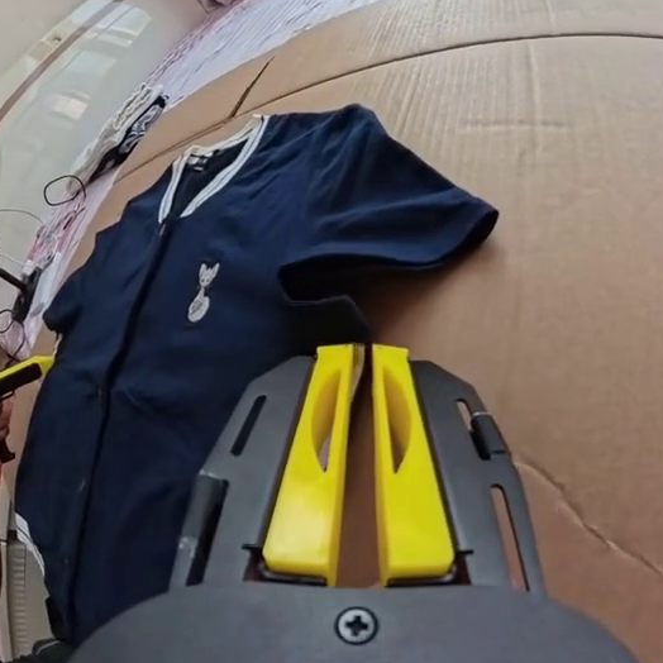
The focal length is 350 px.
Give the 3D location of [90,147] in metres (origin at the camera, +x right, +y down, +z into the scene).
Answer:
(-1.386, -1.053, 1.618)

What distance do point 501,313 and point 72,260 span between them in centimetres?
145.2

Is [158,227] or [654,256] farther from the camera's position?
[158,227]

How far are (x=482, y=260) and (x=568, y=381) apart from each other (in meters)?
0.139

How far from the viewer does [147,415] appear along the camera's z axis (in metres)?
0.469

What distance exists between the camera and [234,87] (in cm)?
93.3

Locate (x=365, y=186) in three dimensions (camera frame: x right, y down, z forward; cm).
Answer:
(4.0, -18.2, 42.5)

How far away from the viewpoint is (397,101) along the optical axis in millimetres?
496

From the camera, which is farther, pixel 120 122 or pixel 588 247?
pixel 120 122

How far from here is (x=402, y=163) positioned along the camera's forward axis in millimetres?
401

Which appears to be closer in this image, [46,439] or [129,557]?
[129,557]

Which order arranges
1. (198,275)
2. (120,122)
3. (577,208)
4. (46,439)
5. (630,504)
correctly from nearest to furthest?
(630,504)
(577,208)
(198,275)
(46,439)
(120,122)

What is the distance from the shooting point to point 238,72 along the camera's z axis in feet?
3.296

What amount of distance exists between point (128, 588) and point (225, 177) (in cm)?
70.4

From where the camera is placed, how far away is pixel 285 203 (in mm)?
499

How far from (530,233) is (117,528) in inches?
25.64

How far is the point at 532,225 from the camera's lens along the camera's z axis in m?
0.302

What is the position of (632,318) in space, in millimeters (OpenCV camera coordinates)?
(243, -14, 224)

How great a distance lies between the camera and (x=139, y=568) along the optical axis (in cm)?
37.6

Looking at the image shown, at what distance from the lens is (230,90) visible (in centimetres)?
94.1

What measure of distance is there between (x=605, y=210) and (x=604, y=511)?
0.269 m

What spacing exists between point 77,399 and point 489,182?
2.664 ft

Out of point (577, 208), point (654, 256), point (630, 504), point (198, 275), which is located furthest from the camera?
point (198, 275)
